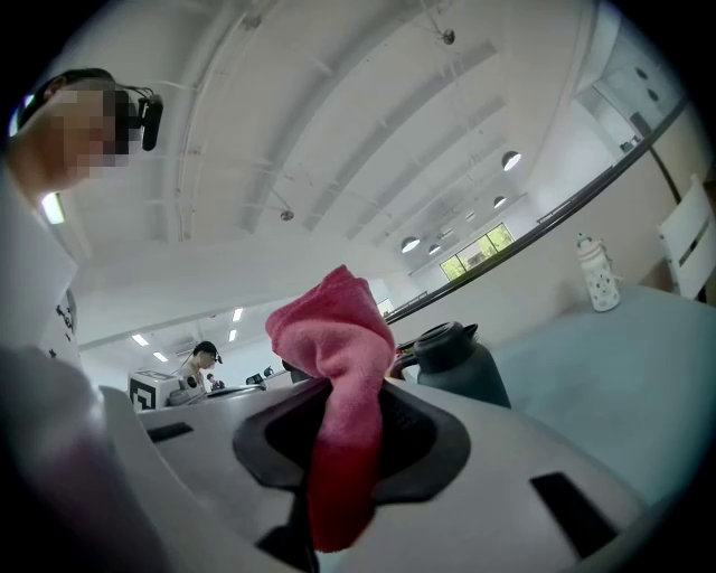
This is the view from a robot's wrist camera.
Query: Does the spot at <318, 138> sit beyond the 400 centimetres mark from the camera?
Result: No
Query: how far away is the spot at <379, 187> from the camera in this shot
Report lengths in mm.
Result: 3768 millimetres
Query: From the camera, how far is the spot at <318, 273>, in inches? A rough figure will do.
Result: 143 inches
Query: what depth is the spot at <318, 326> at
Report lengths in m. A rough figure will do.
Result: 0.10 metres
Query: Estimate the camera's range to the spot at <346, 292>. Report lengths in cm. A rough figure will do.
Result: 11 centimetres
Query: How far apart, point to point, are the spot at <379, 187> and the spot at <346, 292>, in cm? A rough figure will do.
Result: 451 centimetres
